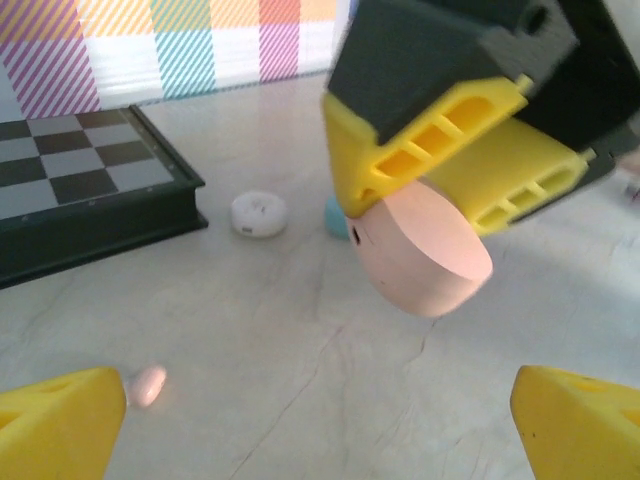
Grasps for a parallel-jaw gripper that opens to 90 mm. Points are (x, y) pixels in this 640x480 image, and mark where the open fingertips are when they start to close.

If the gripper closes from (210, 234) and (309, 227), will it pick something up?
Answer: No

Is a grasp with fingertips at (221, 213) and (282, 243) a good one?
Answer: No

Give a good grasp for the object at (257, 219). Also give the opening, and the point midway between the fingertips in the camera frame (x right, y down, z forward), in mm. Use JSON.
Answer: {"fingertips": [[224, 215], [295, 219]], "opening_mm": 61, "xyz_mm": [-47, -21, 338]}

